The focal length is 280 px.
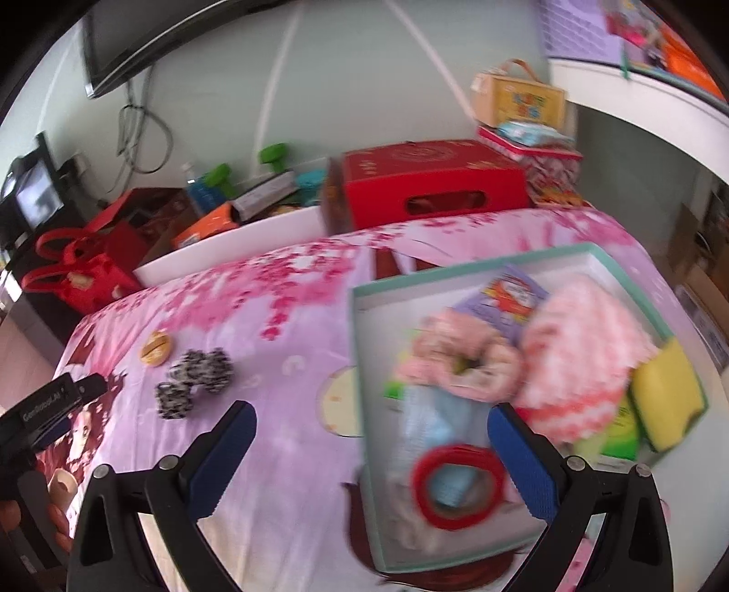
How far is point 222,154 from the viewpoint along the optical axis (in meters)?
0.544

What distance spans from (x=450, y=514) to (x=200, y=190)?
2.506 ft

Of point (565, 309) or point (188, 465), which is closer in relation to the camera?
point (188, 465)

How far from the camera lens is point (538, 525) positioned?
4.72 inches

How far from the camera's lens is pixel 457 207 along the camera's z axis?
43.7 cm

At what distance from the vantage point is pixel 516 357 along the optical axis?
0.530 feet

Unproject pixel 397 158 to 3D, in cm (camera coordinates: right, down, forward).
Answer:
(5.5, -31.9, 47.9)

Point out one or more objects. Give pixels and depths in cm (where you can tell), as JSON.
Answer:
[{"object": "yellow sponge", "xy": [668, 394]}, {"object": "pink scrunchie", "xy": [460, 360], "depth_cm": 17.0}, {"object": "pink knitted cloth", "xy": [588, 351], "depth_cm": 13.8}, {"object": "teal tray", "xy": [360, 355]}, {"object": "red ring", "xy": [458, 487]}]

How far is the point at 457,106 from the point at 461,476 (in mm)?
732

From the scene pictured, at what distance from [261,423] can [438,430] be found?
145mm

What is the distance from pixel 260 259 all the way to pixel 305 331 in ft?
0.597

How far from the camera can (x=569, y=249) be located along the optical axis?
0.820 feet

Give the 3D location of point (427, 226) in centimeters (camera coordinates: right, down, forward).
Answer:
(7.8, -12.9, 35.9)

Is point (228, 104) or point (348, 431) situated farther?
point (228, 104)

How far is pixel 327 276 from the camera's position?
12.74 inches

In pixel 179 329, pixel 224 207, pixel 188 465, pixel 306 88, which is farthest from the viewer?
pixel 306 88

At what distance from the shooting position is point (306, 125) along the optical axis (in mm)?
529

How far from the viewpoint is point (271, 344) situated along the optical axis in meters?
0.268
